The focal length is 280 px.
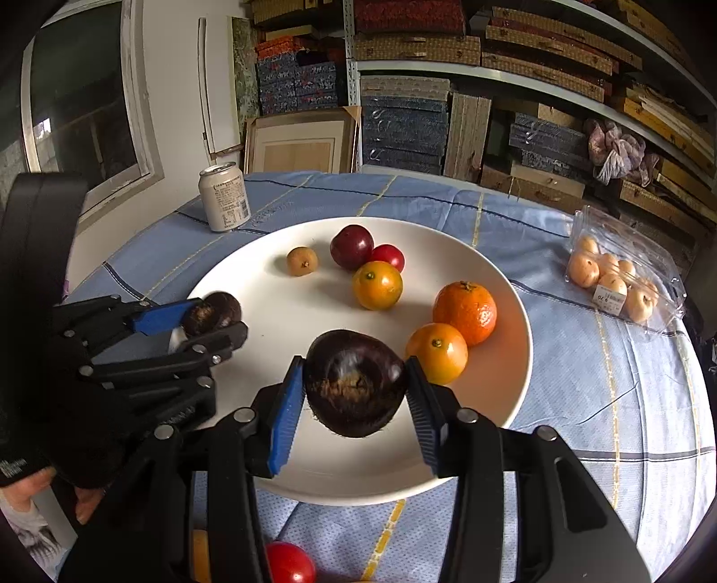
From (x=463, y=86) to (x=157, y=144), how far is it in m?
1.402

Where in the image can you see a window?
[85,112]

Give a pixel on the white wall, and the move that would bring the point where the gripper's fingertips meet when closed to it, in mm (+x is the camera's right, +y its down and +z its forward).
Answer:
(179,90), offset (-841, -1018, 706)

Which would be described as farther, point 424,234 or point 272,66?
point 272,66

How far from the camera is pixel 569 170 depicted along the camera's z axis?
2.577ft

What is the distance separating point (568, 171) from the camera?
79.0 centimetres

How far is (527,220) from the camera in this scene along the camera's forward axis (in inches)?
13.73

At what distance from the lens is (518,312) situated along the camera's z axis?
0.564ft

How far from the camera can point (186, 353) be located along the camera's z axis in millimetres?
114

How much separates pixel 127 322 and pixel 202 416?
91 mm

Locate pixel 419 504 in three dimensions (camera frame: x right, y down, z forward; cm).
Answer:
(3.6, 11.5, 11.6)

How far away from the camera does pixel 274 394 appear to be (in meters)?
0.092

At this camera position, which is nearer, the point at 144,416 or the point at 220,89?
the point at 144,416

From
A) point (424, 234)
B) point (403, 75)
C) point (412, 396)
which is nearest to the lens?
point (412, 396)

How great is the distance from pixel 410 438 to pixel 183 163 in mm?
1469

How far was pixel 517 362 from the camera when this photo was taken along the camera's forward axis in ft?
0.475

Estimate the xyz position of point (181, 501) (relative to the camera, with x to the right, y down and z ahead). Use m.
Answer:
(-0.044, 0.052, 0.044)

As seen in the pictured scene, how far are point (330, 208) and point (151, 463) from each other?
380mm

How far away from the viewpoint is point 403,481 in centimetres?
10.2
